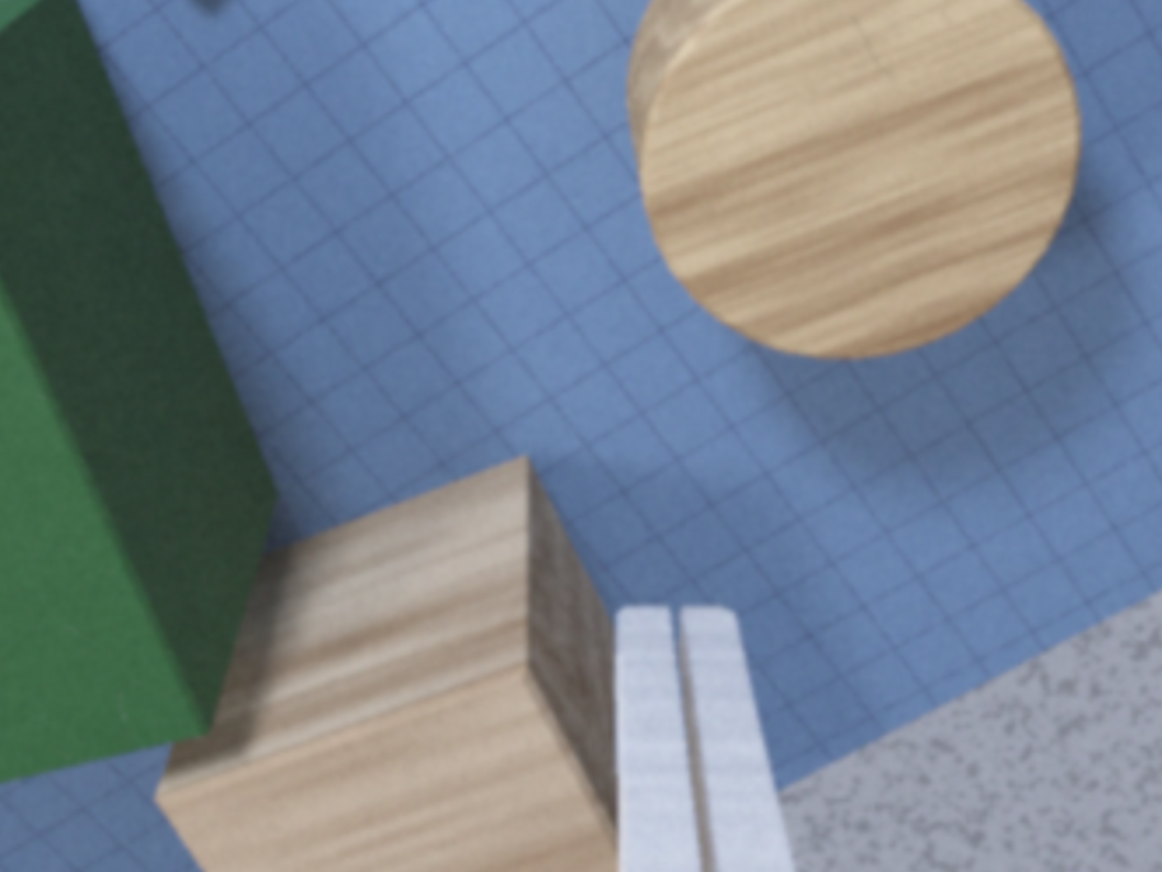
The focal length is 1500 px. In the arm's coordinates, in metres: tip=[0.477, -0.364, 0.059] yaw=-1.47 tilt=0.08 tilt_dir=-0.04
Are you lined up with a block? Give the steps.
Block: at (418, 765)
Where the gripper would land: (597, 87)
Offset right in the image ≈ -0.025 m
Offset up in the image ≈ -0.082 m
Image right, in the arm's axes = (cos(yaw), sin(yaw)) = (cos(-1.47), sin(-1.47)) = (0.101, -0.995)
Image up, in the arm's axes = (-sin(yaw), cos(yaw)) = (0.995, 0.101)
Move = offset right * image right + offset up * image up = -0.025 * (0.101, -0.995) + (-0.082) * (0.995, 0.101) = (-0.084, 0.017) m
New position = tip + move = (0.477, -0.364) + (-0.084, 0.017) = (0.393, -0.347) m
Length of the move = sqrt((-0.084)^2 + 0.017^2) = 0.086 m
Lined up (within 0.02 m)? 0.086 >= 0.02, so no
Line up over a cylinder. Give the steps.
Cylinder: at (848, 131)
Where the gripper would land: (597, 87)
Offset right in the image ≈ 0.032 m
Offset up in the image ≈ 0.006 m (measured in the arm's xy plane; from this camera angle, the point appears below the landing spot)
Image right, in the arm's axes = (cos(yaw), sin(yaw)) = (cos(-1.47), sin(-1.47)) = (0.101, -0.995)
Image up, in the arm's axes = (-sin(yaw), cos(yaw)) = (0.995, 0.101)
Move = offset right * image right + offset up * image up = 0.032 * (0.101, -0.995) + 0.006 * (0.995, 0.101) = (0.009, -0.031) m
New position = tip + move = (0.477, -0.364) + (0.009, -0.031) = (0.486, -0.395) m
Length of the move = sqrt(0.009^2 + (-0.031)^2) = 0.032 m
Lined up before moving (within 0.02 m)? 0.032 >= 0.02, so no
